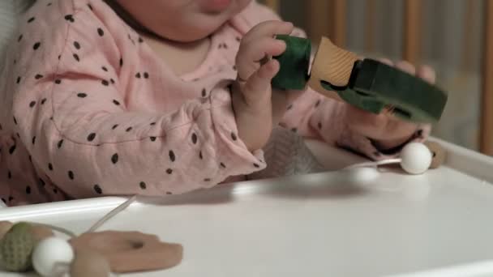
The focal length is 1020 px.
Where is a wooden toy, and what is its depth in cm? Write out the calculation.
Location: (358, 82)
Edge pixels: (274, 57), (444, 106)
Size in the image = √((444 - 274)² + (106 - 57)²) = 177 px
Real size ≈ 11.1 cm
Depth = focal length · real size / size in the image = 1020 · 11.1 / 177 = 64.0 cm
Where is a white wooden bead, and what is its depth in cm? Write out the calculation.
Location: (415, 158)
Edge pixels: (414, 174), (417, 142)
Size in the image = √((417 - 414)² + (174 - 142)²) = 32 px
Real size ≈ 2.3 cm
Depth = focal length · real size / size in the image = 1020 · 2.3 / 32 = 73.3 cm
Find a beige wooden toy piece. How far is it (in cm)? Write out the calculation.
Location: (130, 250)
Edge pixels: (70, 240), (182, 258)
Size in the image = √((182 - 70)² + (258 - 240)²) = 113 px
Real size ≈ 6.4 cm
Depth = focal length · real size / size in the image = 1020 · 6.4 / 113 = 57.8 cm
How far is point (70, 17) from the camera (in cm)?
75.2
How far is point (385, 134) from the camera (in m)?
0.736
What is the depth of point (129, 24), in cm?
81.4
